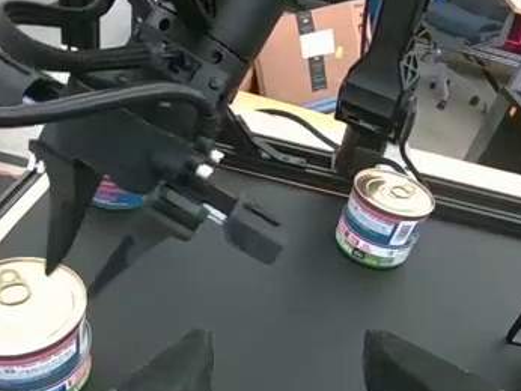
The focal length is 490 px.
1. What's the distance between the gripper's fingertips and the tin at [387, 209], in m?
I estimate 0.397 meters.
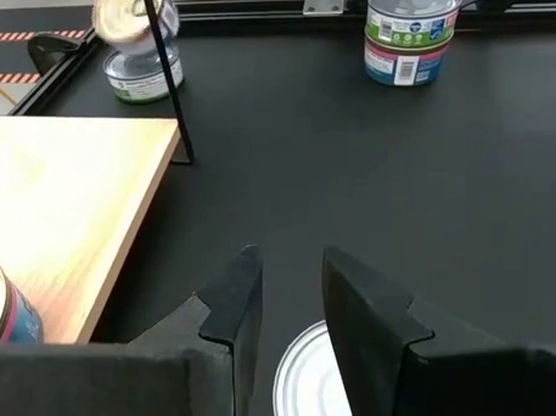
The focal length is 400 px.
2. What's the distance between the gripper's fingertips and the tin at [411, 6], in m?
I estimate 0.364 meters.
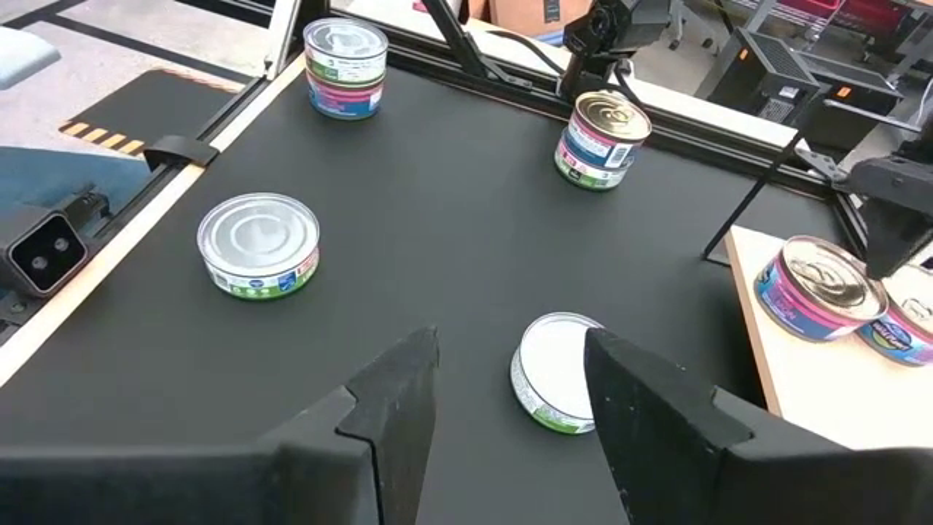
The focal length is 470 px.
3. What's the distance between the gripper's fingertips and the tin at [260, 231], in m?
I estimate 0.305 meters.
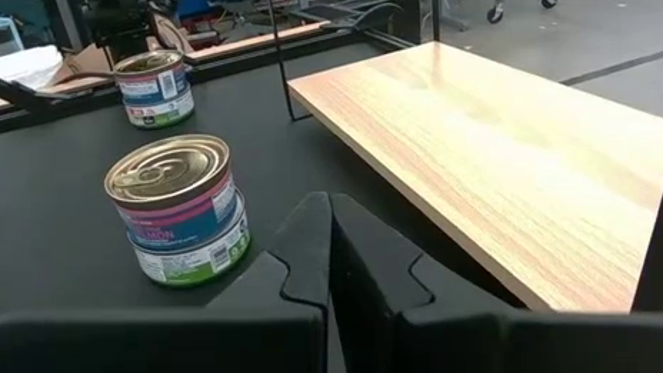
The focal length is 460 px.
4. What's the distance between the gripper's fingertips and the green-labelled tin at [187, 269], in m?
I estimate 0.225 meters.
